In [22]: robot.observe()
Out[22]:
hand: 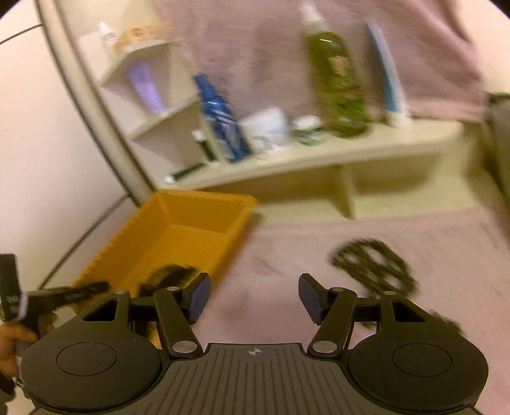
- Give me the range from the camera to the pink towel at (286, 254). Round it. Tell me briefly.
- Around 30 cm.
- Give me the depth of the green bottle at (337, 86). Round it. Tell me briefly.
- Around 23 cm.
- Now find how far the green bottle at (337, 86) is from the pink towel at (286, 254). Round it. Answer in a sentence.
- I get 21 cm.
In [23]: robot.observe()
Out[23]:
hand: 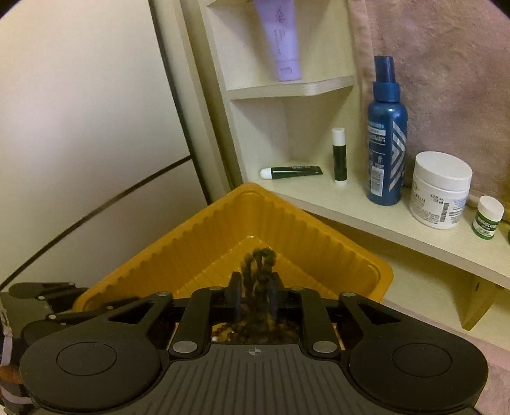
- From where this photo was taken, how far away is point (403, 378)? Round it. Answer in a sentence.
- It's 4 cm away.
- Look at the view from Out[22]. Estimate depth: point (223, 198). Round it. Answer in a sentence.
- Its depth is about 36 cm.
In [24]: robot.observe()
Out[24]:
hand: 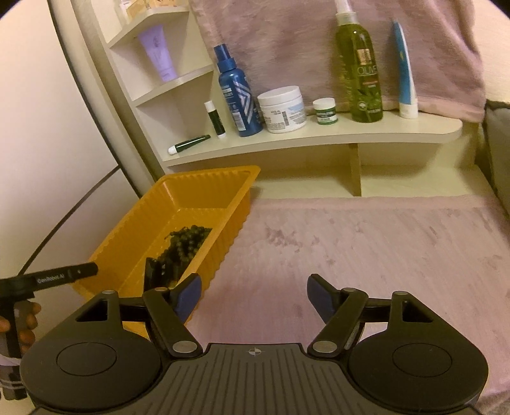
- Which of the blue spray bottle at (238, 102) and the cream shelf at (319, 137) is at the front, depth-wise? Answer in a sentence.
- It's the cream shelf.
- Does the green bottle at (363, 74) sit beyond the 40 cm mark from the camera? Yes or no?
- No
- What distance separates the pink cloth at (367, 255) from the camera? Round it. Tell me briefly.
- Approximately 24 cm.
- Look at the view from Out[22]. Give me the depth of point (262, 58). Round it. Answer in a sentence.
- Its depth is about 28 cm.
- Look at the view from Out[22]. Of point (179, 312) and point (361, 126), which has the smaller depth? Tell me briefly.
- Looks like point (179, 312).
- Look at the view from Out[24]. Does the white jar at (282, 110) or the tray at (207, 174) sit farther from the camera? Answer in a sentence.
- It would be the tray.
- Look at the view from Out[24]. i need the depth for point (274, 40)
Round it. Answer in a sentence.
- That's 28 cm.
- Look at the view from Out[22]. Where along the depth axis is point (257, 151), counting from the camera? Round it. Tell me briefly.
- Around 33 cm.
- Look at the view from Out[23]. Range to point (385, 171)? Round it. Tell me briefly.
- 21 cm.
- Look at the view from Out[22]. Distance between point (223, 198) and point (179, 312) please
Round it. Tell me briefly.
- roughly 29 cm
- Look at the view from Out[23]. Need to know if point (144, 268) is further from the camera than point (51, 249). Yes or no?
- No
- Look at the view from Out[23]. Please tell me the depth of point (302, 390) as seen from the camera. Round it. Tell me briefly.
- 4 cm or so.
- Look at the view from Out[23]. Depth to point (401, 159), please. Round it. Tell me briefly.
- Estimated at 20 cm.
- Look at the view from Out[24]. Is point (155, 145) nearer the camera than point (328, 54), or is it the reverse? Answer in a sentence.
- Point (328, 54) is nearer.
